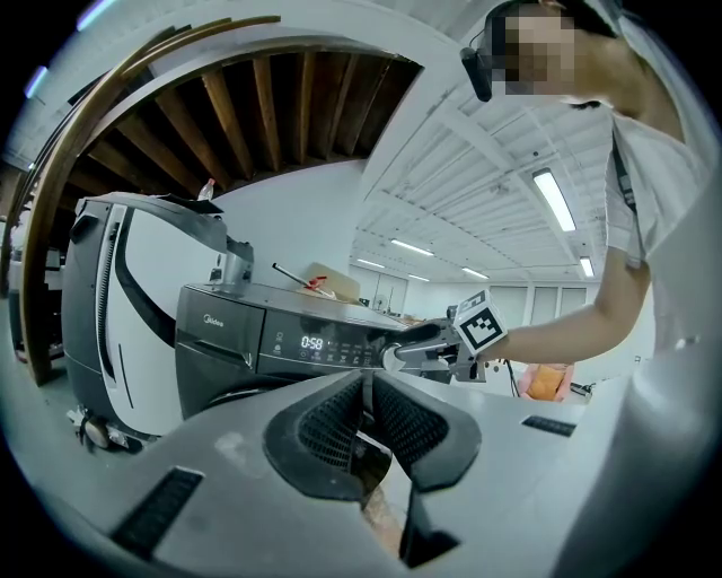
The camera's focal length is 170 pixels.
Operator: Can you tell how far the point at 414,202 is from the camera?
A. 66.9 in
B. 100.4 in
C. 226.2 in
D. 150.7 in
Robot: B
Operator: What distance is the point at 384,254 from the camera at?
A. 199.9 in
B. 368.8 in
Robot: A
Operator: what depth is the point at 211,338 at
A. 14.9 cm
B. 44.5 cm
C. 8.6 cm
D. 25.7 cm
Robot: D
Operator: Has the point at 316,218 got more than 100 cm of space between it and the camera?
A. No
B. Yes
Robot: B
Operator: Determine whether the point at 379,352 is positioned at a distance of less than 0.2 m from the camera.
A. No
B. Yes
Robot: A
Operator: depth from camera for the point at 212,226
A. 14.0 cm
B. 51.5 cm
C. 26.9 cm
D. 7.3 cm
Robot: B
